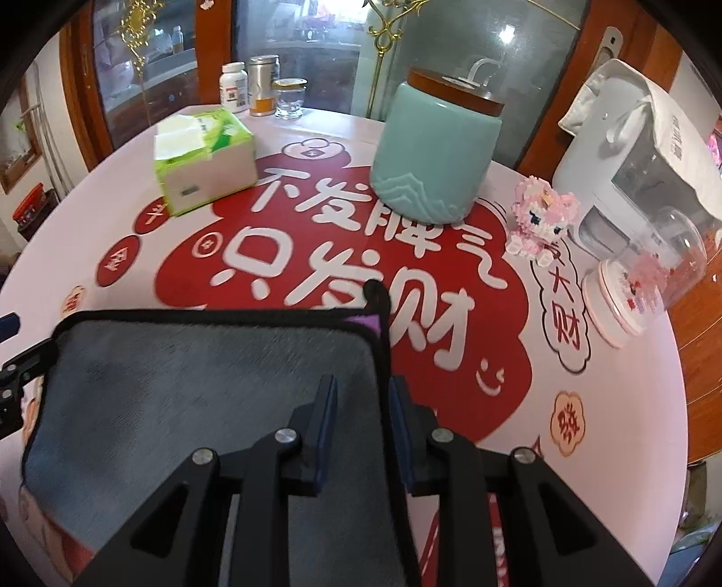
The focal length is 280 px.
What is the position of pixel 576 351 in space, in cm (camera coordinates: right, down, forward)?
(21.4, 4.0, 21.3)

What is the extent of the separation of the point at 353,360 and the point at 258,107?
455 millimetres

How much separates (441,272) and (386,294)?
0.195 feet

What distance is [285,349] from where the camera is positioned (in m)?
0.165

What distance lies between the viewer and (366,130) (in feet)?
1.198

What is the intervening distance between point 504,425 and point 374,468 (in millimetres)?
104

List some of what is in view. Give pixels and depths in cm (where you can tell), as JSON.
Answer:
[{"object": "glass dome", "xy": [650, 271]}, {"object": "teal jar", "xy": [433, 158], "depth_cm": 19.7}, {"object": "white kettle", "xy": [641, 149]}]

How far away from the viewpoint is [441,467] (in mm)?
66

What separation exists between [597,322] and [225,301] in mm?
373

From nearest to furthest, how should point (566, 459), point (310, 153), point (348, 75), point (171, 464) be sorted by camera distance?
point (171, 464) < point (566, 459) < point (310, 153) < point (348, 75)

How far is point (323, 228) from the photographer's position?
0.237 meters

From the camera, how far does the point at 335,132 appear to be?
1.145 ft

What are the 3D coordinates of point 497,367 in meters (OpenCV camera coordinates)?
(0.105, 0.044, 0.193)

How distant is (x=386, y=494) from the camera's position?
0.408ft

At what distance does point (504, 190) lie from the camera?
1.110 ft

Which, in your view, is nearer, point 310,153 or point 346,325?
point 346,325

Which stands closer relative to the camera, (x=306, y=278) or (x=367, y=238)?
(x=306, y=278)

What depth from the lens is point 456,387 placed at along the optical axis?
7.11 inches
